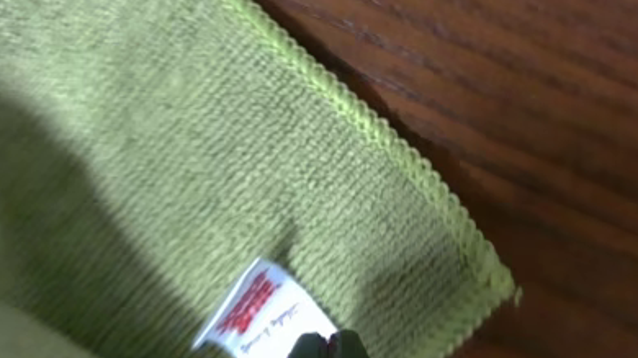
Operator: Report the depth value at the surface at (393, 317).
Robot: 0.109 meters
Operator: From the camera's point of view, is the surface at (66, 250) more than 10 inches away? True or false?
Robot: false
